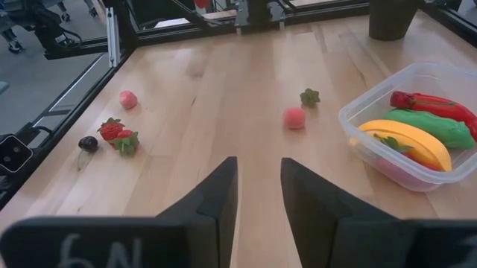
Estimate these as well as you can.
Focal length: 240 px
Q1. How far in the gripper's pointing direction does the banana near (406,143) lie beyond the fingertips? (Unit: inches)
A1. 5.4 in

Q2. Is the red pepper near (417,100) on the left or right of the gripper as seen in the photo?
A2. right

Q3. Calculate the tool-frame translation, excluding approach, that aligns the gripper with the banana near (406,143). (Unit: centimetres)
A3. 16.9 cm right; 4.3 cm down

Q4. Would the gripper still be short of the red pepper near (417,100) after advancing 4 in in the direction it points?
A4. yes

